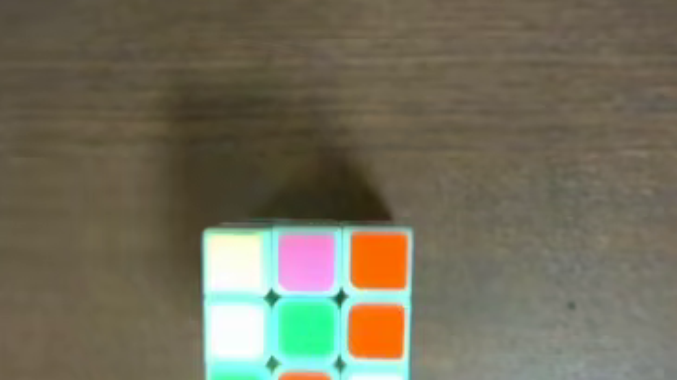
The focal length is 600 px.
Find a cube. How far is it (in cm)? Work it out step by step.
Position in the image: (305, 280)
Endpoints: (204, 328), (408, 328)
Apparent size = 408 − 204 = 204 px
Actual size ≈ 5.5 cm
Distance from the camera = focal length × actual size ÷ apparent size = 600 × 5.5 ÷ 204 = 16.2 cm
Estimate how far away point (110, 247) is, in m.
0.224
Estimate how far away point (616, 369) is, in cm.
21.4
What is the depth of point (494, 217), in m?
0.212
